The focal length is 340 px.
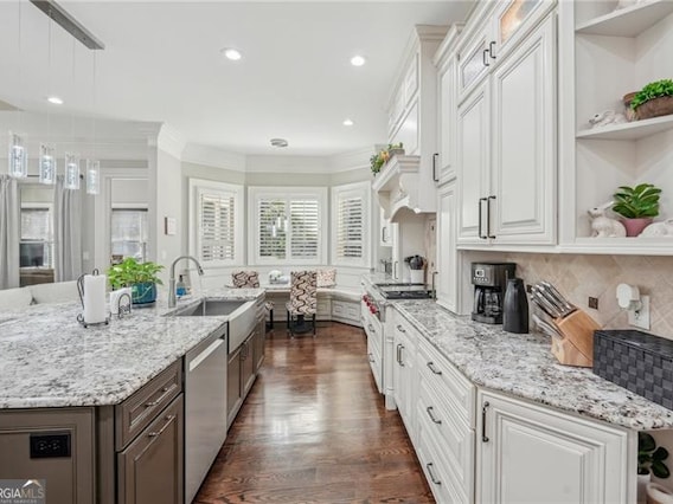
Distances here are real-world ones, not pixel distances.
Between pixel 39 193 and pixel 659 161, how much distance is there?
6.77m

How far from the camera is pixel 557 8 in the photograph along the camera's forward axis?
1350 millimetres

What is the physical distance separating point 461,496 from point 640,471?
2.15 ft

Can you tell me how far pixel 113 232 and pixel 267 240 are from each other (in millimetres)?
2477

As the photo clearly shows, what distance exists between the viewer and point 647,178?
4.21ft

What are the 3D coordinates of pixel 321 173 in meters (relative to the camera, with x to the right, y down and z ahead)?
(-0.26, -1.47, 6.44)

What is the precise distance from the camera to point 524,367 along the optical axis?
1.36 metres

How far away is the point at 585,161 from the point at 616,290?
1.84 feet

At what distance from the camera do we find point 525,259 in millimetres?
2093

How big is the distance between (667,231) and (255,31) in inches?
109

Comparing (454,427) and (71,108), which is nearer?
(454,427)

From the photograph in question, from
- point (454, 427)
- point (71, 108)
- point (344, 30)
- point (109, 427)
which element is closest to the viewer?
point (109, 427)

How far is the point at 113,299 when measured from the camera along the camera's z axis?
2.36 metres

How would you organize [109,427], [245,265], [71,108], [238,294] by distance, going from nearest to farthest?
[109,427] → [238,294] → [71,108] → [245,265]

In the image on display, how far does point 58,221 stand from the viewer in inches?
198

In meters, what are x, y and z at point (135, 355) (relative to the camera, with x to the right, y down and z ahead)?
(-0.90, 0.46, 1.59)

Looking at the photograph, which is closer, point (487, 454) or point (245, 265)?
point (487, 454)

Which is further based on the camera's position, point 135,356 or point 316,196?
point 316,196

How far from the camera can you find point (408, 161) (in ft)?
8.90

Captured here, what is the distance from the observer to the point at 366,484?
6.81 feet

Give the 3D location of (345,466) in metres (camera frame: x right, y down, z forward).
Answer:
(0.06, 1.40, 2.24)

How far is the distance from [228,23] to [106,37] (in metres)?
1.02

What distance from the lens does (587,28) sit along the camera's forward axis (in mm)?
1286
